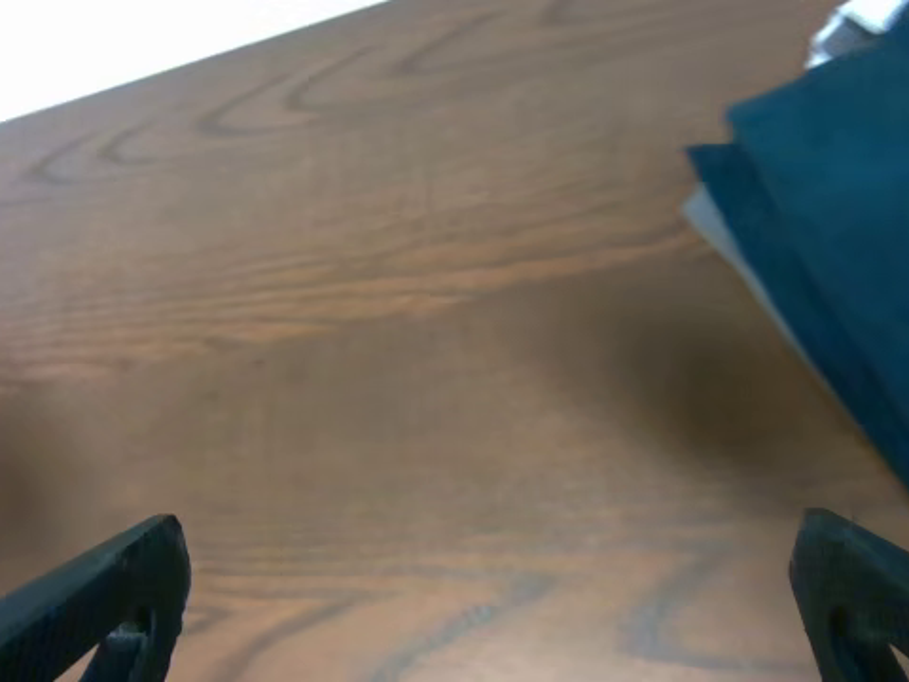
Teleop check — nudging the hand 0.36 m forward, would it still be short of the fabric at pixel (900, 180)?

Nope.

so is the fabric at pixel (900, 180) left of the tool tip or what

Nope.

